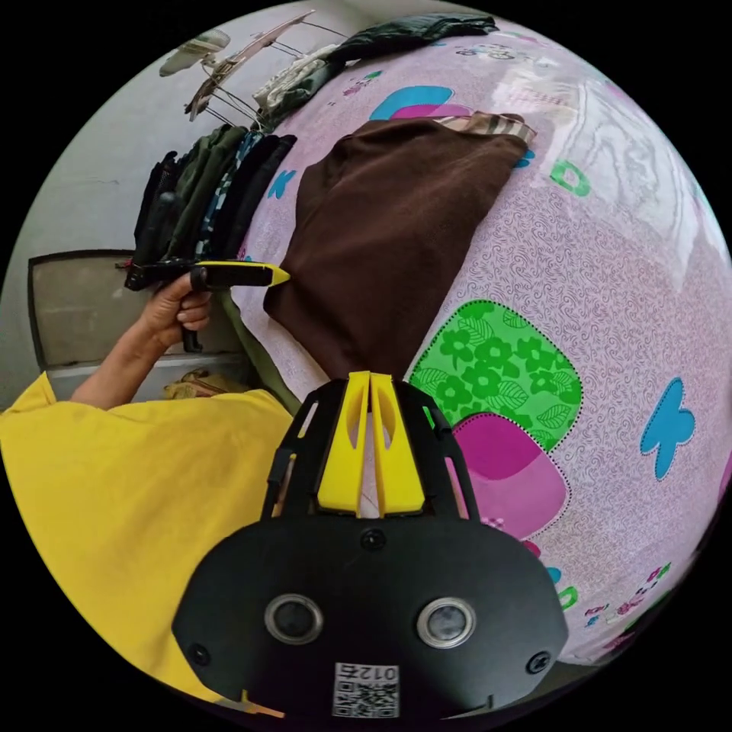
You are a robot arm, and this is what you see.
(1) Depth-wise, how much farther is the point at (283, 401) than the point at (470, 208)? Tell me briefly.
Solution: The gap is 21 cm.
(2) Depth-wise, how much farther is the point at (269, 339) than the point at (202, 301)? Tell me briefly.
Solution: The gap is 15 cm.
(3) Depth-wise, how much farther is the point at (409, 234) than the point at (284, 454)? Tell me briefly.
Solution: The gap is 10 cm.
